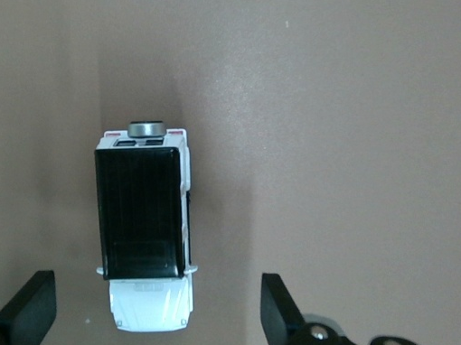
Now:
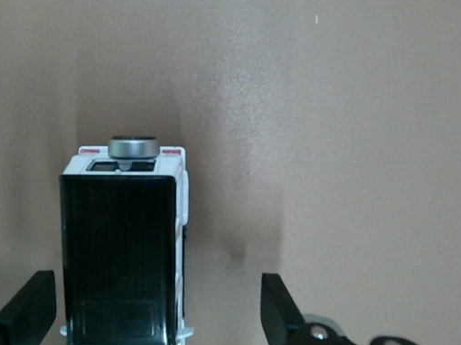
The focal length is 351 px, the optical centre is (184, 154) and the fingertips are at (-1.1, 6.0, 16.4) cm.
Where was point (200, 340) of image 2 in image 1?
[202, 279]
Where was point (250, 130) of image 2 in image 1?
[238, 114]
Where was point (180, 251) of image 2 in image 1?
[185, 208]
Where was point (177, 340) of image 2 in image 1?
[185, 273]
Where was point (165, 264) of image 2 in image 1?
[173, 213]
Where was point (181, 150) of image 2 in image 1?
[183, 131]
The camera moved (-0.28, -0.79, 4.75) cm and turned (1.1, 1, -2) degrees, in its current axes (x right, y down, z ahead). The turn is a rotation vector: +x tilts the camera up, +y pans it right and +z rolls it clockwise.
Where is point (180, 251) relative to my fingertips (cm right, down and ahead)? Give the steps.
Same point in image 1: (185, 208)
Lens distortion: small
Without the rotation = (185, 208) rotated by (-1.1, -1, 2) degrees = (177, 215)
Disparity in y = 215 - 251 = -36 px
Pixels from centre = 215 - 154 = 61 px
Depth = (focal length * move down - pixels from centre * move ahead) / disparity = (351 * (-0.79) - 61 * 4.75) / (-36) = (-277.29 - 289.75) / (-36) = -567.04 / (-36) = 15.8 cm
Right of the camera = (x - centre x) * depth / focal length = (180 - 184) * 15.8 / 351 = -0.2 cm
Down from the camera = (y - centre y) * depth / focal length = (251 - 154) * 15.8 / 351 = 4.4 cm
Offset = (right, down, depth) - fingertips = (-0.2, 4.4, 15.8) - (-1.1, 6.0, 16.4) = (0.9, -1.6, -0.6) cm
Between the fingers? maybe
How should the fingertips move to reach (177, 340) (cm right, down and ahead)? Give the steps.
Same point in image 1: (185, 273)
Lens distortion: small
Without the rotation = (185, 273) rotated by (-1.1, -1, 2) degrees = (175, 280)
Disparity in y = 280 - 340 = -60 px
Pixels from centre = 280 - 154 = 126 px
Depth = (focal length * move down - pixels from centre * move ahead) / disparity = (351 * (-0.79) - 126 * 4.75) / (-60) = (-277.29 - 598.5) / (-60) = -875.79 / (-60) = 14.6 cm
Right of the camera = (x - centre x) * depth / focal length = (177 - 184) * 14.6 / 351 = -0.3 cm
Down from the camera = (y - centre y) * depth / focal length = (340 - 154) * 14.6 / 351 = 7.7 cm
Offset = (right, down, depth) - fingertips = (-0.3, 7.7, 14.6) - (-1.1, 6.0, 16.4) = (0.8, 1.7, -1.8) cm
Between the fingers? maybe
